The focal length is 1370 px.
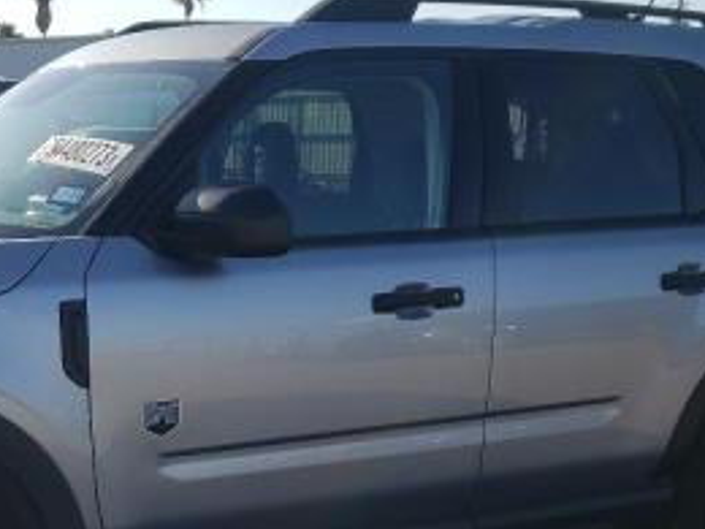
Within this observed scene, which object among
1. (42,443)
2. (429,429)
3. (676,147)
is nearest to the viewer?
(42,443)

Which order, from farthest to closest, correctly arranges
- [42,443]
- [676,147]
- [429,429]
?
[676,147], [429,429], [42,443]

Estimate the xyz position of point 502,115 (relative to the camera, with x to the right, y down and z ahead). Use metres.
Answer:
(0.44, -0.44, 4.24)

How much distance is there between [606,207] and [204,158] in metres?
1.40

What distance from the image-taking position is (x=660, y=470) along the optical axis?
4547 mm

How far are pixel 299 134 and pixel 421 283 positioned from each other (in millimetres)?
536

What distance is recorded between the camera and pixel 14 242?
11.0ft

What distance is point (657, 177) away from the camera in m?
4.58

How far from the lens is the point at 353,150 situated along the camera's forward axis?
397cm

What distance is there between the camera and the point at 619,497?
14.6 ft

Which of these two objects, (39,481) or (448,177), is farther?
(448,177)

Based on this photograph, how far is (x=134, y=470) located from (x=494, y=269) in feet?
4.11

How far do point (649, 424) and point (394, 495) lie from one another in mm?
980

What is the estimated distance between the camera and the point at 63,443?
3.26m

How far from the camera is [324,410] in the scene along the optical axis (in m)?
3.68

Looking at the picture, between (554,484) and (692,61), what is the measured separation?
4.95 feet

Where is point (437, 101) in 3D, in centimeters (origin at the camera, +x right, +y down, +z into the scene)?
(24, -47, 414)

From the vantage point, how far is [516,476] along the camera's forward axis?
417cm

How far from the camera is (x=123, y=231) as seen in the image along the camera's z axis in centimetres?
347

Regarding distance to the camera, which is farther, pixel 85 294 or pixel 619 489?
pixel 619 489

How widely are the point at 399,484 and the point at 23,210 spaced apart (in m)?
1.31

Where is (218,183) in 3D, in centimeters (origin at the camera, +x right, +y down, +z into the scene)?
(-36, -22, 366)

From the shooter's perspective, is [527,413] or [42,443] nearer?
[42,443]
